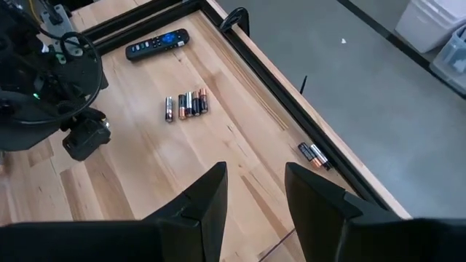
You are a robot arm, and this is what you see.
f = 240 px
[request] Fingertips to the copper-topped battery at <202, 92>: how far?
[reply] 37 cm.
[request] How far is the black-and-silver battery at <314, 148> beyond where the jaws currently end, along the gripper axis?
[reply] 27 cm.
[request] Which way should the end effector shift to line up with the black-and-silver battery at <314, 148>, left or right?
[reply] Right.
